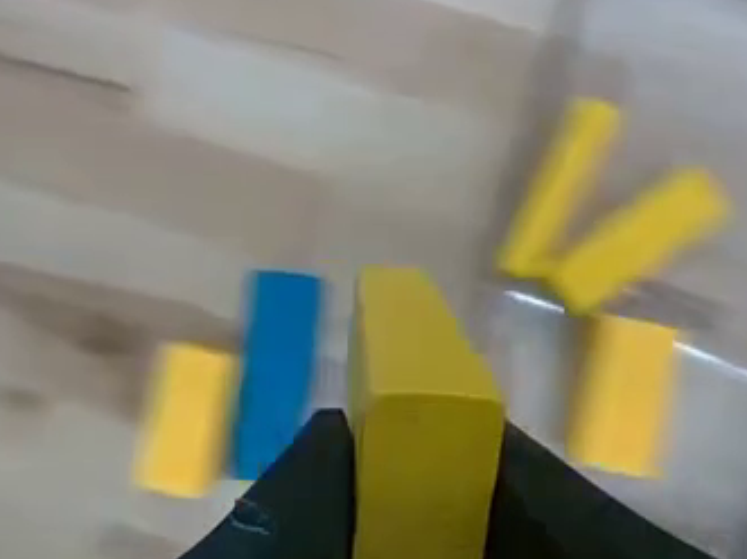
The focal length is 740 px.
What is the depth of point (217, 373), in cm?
30.0
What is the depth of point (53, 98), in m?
0.334
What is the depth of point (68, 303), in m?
0.334
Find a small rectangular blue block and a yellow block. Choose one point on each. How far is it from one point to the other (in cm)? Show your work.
Small rectangular blue block: pixel (285, 296), depth: about 31.3 cm
Yellow block: pixel (425, 404), depth: about 8.1 cm
Gap across the image: about 4.0 cm
Depth gap = 31.3 - 8.1 = 23.2 cm
Distance = sqrt(gap across the image^2 + depth gap^2) = sqrt(4.0^2 + 23.2^2) = 23.5 cm
